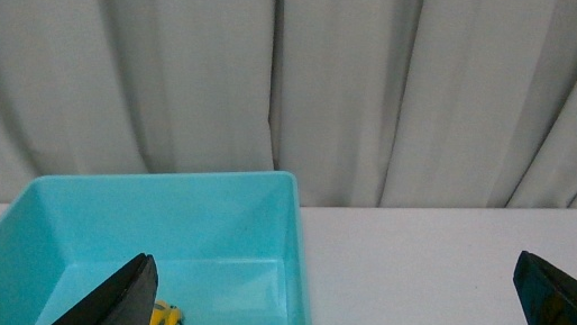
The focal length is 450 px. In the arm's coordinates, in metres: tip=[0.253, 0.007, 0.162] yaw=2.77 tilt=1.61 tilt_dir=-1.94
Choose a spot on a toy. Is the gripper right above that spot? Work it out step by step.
Toy: pixel (167, 319)
Spot straight below the gripper: below the image
Offset right in the image ≈ -0.101 m
Offset up in the image ≈ 0.180 m
Image right, in the arm's axes = (cos(yaw), sin(yaw)) = (cos(2.77), sin(2.77)) = (-0.932, 0.363)
Image up, in the arm's axes = (-sin(yaw), cos(yaw)) = (-0.363, -0.932)
Move = offset right × image right + offset up × image up = -0.101 × (-0.932, 0.363) + 0.180 × (-0.363, -0.932) = (0.029, -0.204) m
New position = tip + move = (0.253, 0.007) + (0.029, -0.204) = (0.282, -0.197) m
Distance to move = √(0.029² + (-0.204)²) = 0.206 m
Lined up (within 0.02 m)? 0.206 ≥ 0.02, so no
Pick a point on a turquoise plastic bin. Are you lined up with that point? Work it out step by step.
Turquoise plastic bin: pixel (219, 232)
Spot straight below the gripper: below the image
Offset right in the image ≈ -0.072 m
Offset up in the image ≈ 0.275 m
Image right, in the arm's axes = (cos(yaw), sin(yaw)) = (cos(2.77), sin(2.77)) = (-0.932, 0.363)
Image up, in the arm's axes = (-sin(yaw), cos(yaw)) = (-0.363, -0.932)
Move = offset right × image right + offset up × image up = -0.072 × (-0.932, 0.363) + 0.275 × (-0.363, -0.932) = (-0.033, -0.282) m
New position = tip + move = (0.253, 0.007) + (-0.033, -0.282) = (0.220, -0.275) m
Distance to move = √((-0.033)² + (-0.282)²) = 0.284 m
Lined up (within 0.02 m)? 0.284 ≥ 0.02, so no
